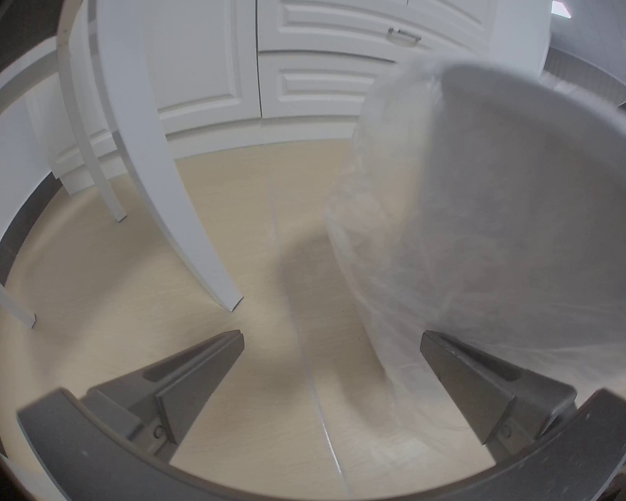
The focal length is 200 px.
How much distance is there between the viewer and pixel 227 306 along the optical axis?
0.223m

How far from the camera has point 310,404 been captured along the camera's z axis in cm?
17.3

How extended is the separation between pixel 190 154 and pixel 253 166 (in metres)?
0.247

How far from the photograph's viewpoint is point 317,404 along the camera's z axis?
17.3 centimetres

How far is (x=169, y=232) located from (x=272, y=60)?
518 millimetres

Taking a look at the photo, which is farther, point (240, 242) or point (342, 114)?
point (342, 114)

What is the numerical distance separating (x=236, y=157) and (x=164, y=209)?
46.8 cm

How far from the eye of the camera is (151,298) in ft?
0.783

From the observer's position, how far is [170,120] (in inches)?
16.17

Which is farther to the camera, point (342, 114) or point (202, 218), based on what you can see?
point (342, 114)

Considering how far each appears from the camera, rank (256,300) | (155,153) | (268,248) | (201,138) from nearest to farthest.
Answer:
(155,153), (256,300), (268,248), (201,138)

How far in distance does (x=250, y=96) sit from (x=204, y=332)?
548 millimetres

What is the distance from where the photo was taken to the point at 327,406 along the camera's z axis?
0.171 meters

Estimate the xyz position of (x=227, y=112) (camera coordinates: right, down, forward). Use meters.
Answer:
(-0.241, -0.371, 0.445)

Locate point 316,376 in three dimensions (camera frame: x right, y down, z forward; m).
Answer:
(0.001, 0.134, 0.191)

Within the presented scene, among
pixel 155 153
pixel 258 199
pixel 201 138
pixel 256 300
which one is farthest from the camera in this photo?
pixel 201 138

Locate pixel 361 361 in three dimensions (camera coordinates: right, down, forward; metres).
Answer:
(0.051, 0.124, 0.199)

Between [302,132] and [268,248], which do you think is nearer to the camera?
[268,248]

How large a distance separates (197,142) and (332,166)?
1.340ft

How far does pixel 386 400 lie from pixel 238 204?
0.385m

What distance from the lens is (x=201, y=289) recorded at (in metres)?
0.253

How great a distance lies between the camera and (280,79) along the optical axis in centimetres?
40.8

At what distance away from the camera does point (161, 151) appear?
0.093m
